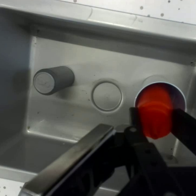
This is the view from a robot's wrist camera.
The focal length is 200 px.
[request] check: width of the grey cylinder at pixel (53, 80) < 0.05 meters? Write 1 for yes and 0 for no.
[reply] 1
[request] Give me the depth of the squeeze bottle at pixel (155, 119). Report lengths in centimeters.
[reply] Close to 16.4 centimeters.
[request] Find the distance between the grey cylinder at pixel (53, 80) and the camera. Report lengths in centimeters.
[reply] It's 20.4 centimeters away.
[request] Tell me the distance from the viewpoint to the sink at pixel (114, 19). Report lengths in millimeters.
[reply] The sink at pixel (114, 19) sits about 175 millimeters away.
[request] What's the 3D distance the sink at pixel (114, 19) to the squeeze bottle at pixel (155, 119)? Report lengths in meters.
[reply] About 0.094 meters, straight-line.
